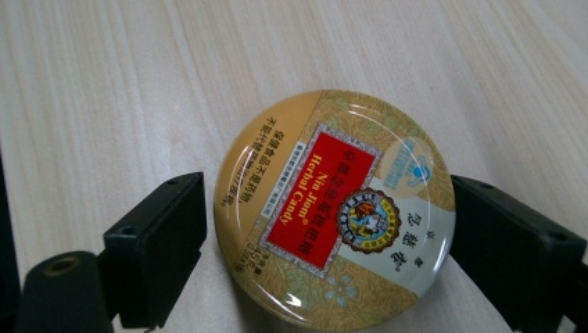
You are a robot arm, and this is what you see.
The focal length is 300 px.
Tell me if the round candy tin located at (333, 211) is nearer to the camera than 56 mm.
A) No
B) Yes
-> A
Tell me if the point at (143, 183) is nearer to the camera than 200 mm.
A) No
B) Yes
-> B
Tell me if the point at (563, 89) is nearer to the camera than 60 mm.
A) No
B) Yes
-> A
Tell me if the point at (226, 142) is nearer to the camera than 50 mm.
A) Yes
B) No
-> B
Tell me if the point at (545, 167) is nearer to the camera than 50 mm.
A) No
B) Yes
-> A
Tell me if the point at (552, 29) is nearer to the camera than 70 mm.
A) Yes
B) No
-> B
